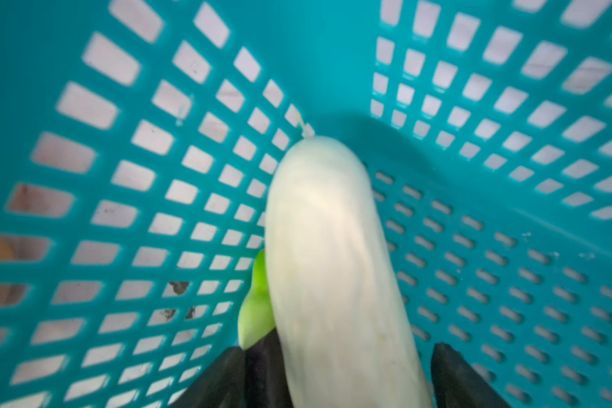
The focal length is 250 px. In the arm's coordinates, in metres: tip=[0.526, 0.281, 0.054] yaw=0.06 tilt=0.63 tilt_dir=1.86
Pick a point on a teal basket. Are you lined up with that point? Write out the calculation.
Teal basket: at (98, 154)
Where the gripper would land, going straight down: (332, 357)
Offset right in the picture: about -0.045 m
Offset up in the picture: about 0.057 m
Picture right, in the arm's axes = (cos(yaw), sin(yaw)) = (cos(0.06), sin(0.06)) = (0.998, 0.060)
Picture up, in the arm's axes = (-sin(yaw), cos(yaw)) = (-0.060, 0.998)
Move = offset right * picture right + offset up * picture up = -0.045 * (0.998, 0.060) + 0.057 * (-0.060, 0.998) = (-0.048, 0.054) m
Target = tip + move = (0.526, 0.281) + (-0.048, 0.054) = (0.478, 0.335) m
Distance to move = sqrt((-0.048)^2 + 0.054^2) = 0.072 m
Lined up (within 0.02 m)? 0.072 >= 0.02, so no
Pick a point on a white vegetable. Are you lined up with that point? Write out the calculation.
White vegetable: at (330, 270)
Where the gripper would land, going straight down: (332, 357)
Offset right in the picture: about 0.003 m
Offset up in the picture: about 0.031 m
Picture right, in the arm's axes = (cos(yaw), sin(yaw)) = (cos(0.06), sin(0.06)) = (0.998, 0.060)
Picture up, in the arm's axes = (-sin(yaw), cos(yaw)) = (-0.060, 0.998)
Move = offset right * picture right + offset up * picture up = 0.003 * (0.998, 0.060) + 0.031 * (-0.060, 0.998) = (0.001, 0.031) m
Target = tip + move = (0.526, 0.281) + (0.001, 0.031) = (0.527, 0.312) m
Distance to move = sqrt(0.001^2 + 0.031^2) = 0.031 m
Lined up (within 0.02 m)? 0.031 >= 0.02, so no
